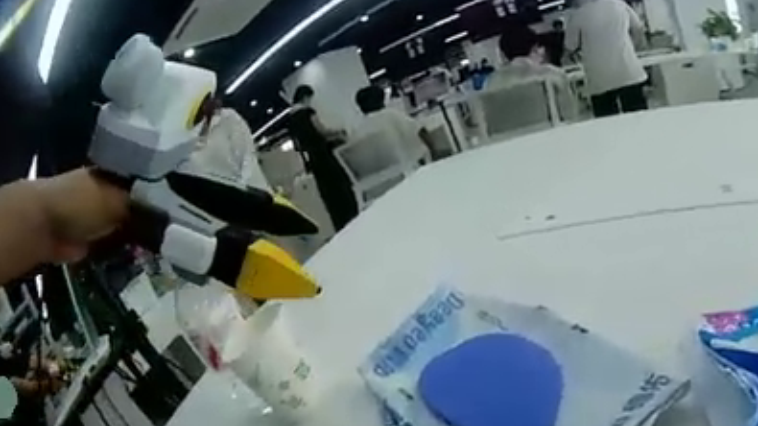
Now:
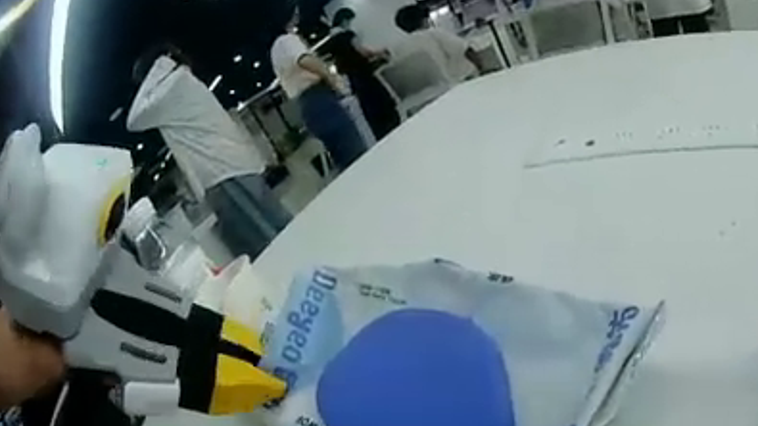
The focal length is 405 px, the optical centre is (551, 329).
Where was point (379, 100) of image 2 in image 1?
[336, 181]
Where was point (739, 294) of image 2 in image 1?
[670, 311]
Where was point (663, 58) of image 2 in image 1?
[604, 138]
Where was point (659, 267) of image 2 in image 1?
[612, 301]
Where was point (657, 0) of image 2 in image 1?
[596, 76]
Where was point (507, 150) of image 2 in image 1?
[481, 226]
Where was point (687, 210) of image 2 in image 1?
[630, 261]
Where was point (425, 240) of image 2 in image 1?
[423, 298]
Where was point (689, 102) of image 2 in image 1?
[628, 178]
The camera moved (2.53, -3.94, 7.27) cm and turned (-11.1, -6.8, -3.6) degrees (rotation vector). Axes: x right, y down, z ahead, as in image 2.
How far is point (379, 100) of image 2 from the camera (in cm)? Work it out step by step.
Match in image 1: (336, 181)
Lens distortion: too large to triangulate
Depth by eye ≈ 259.5 cm
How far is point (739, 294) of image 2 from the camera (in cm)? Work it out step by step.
Match in image 1: (670, 311)
Lens distortion: too large to triangulate
Depth by eye ≈ 17.1 cm
